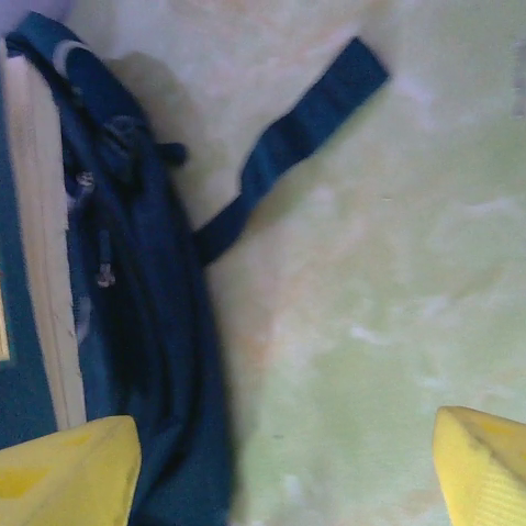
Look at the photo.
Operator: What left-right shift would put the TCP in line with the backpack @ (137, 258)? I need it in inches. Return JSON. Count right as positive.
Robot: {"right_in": -3.1}
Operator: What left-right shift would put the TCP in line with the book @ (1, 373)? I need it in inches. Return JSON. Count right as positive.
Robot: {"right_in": -3.5}
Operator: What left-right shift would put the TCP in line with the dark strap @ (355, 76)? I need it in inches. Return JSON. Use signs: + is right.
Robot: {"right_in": 1.2}
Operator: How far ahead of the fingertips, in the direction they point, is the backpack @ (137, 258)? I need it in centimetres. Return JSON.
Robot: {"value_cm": 14.8}
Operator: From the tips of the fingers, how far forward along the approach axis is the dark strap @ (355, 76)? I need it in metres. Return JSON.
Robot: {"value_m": 0.123}
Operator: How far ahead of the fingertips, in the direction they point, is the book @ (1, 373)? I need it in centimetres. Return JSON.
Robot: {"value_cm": 3.8}
